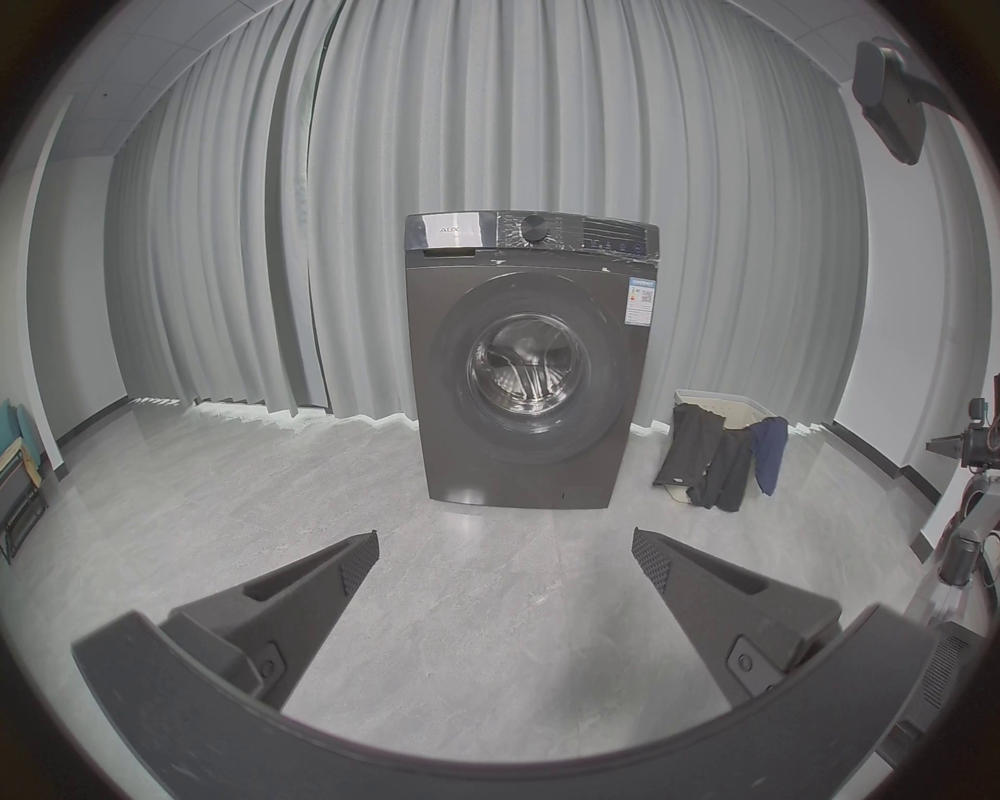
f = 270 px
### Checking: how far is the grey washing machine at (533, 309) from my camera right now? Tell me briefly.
About 23.7 in.

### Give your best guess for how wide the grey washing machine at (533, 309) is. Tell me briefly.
23.1 in, roughly.

